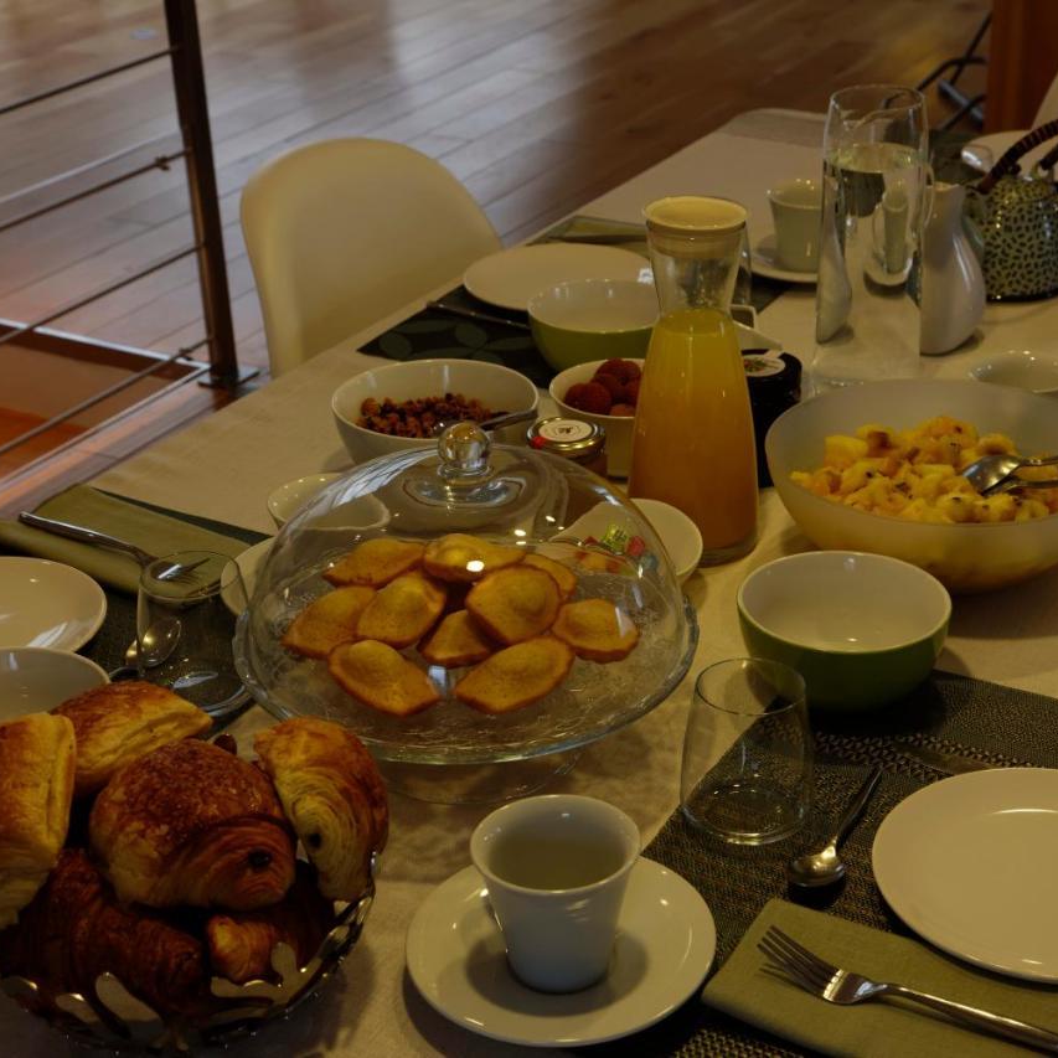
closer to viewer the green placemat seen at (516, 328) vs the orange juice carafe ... the orange juice carafe
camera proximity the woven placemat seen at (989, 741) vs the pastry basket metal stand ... the pastry basket metal stand
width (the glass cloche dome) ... 27 centimetres
